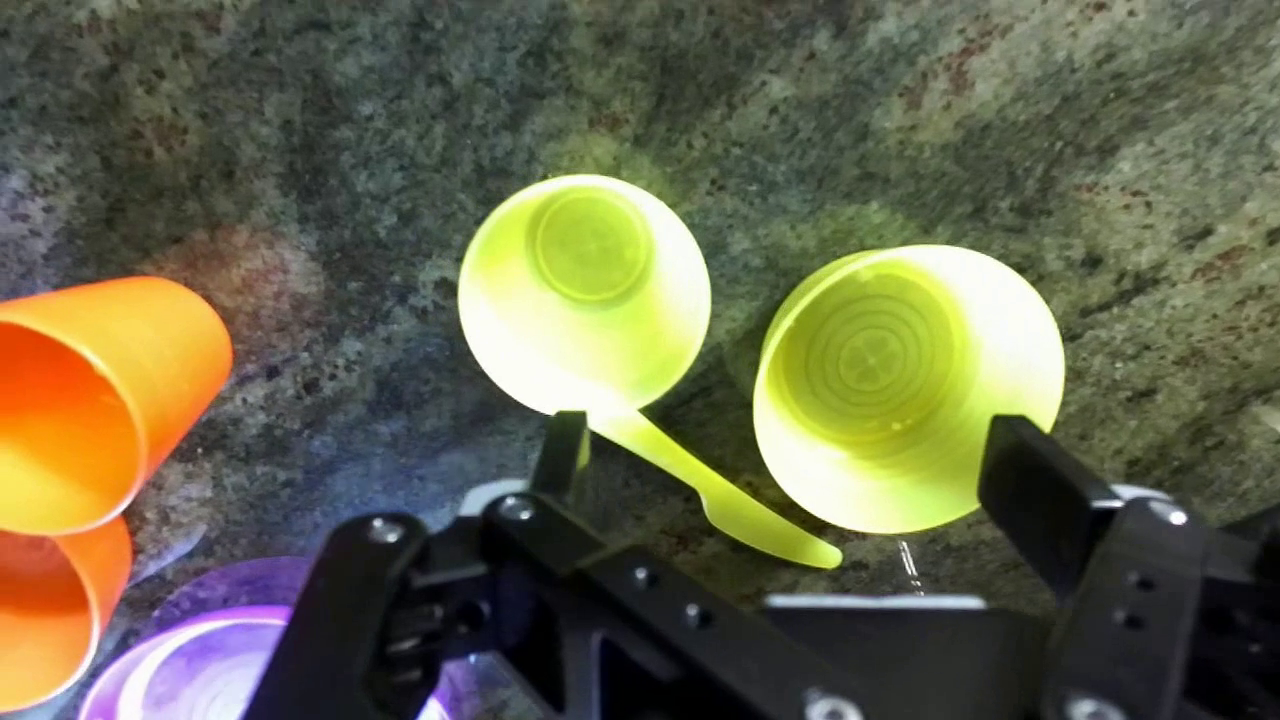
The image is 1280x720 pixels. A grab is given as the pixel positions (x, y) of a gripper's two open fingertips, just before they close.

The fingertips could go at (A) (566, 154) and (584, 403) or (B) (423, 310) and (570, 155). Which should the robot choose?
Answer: B

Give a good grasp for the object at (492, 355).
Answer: [[520, 163], [540, 415]]

